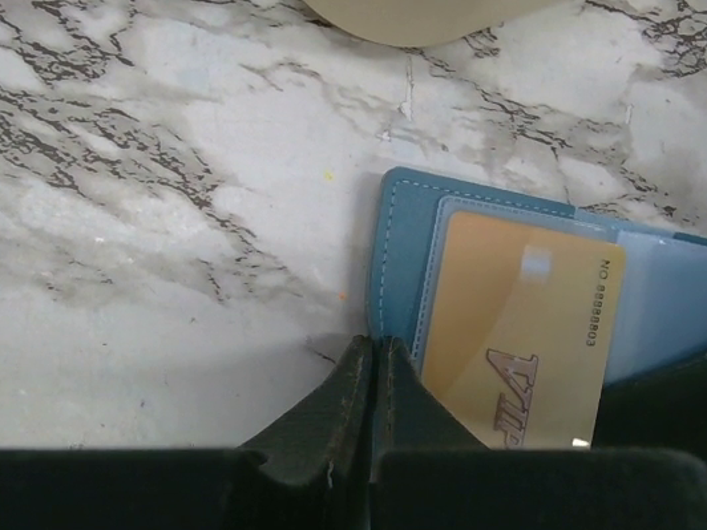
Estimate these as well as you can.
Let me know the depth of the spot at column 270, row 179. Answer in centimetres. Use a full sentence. The distance between the lens and the spot at column 270, row 179 is 15.1 cm.
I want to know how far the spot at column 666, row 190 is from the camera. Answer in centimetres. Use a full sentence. Looking through the camera, the spot at column 666, row 190 is about 18.0 cm away.
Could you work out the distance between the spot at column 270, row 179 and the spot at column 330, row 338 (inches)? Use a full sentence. The segment joining the spot at column 270, row 179 and the spot at column 330, row 338 has a length of 1.7 in.
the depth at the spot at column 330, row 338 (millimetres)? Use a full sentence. The distance from the camera to the spot at column 330, row 338 is 154 mm.
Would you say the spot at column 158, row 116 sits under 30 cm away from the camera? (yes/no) Yes.
